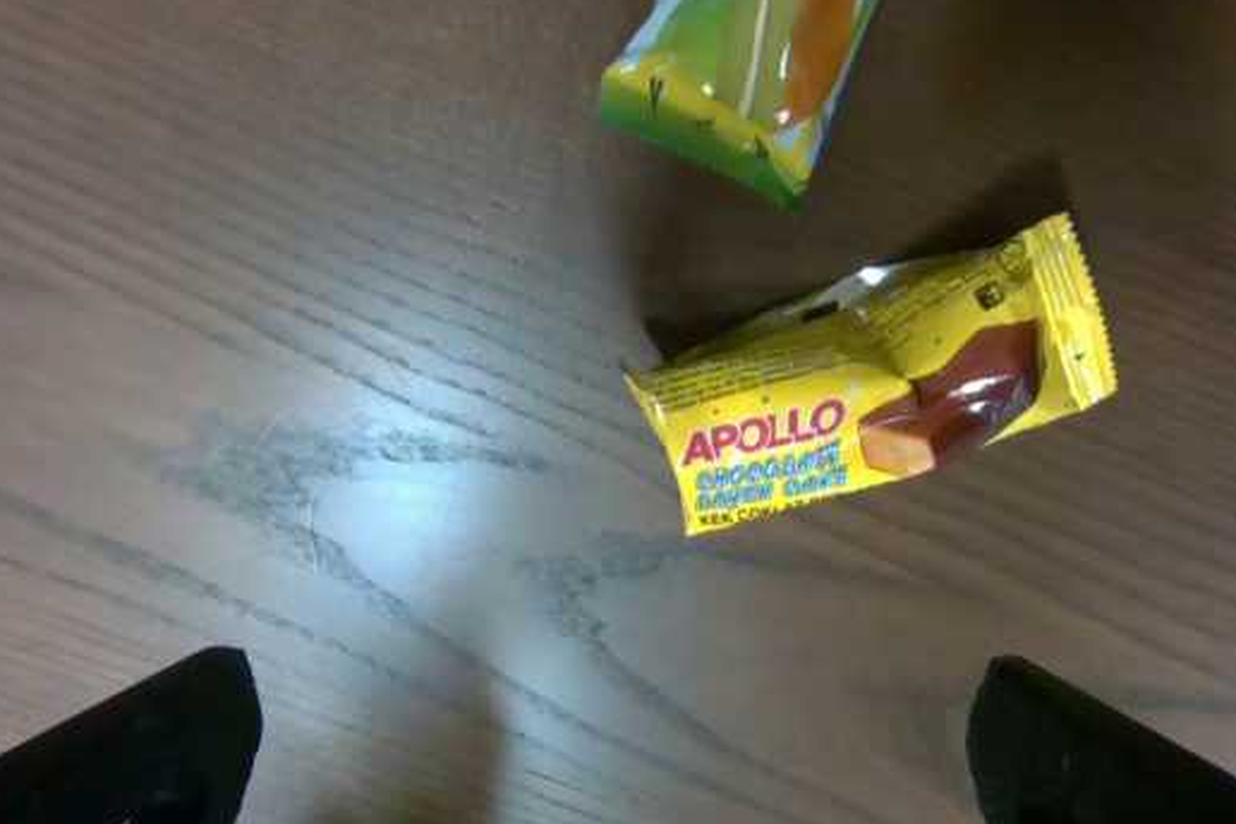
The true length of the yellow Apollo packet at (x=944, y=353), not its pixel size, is 10.5 cm.
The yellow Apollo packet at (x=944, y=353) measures 5.1 cm across.
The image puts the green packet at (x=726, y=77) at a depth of 16.5 cm.
